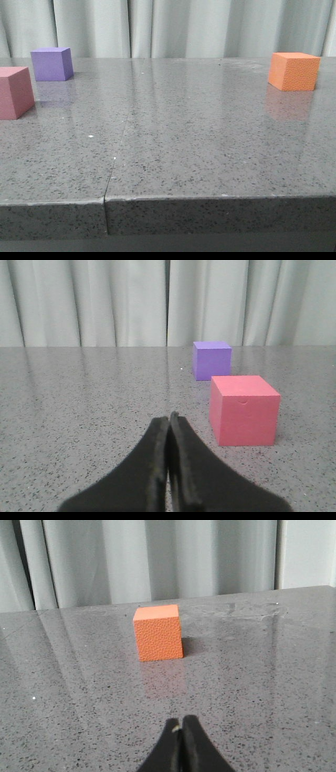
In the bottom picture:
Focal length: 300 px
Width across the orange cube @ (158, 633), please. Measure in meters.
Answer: Just about 0.060 m.
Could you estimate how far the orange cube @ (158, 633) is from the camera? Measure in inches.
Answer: The orange cube @ (158, 633) sits about 15.2 in away.
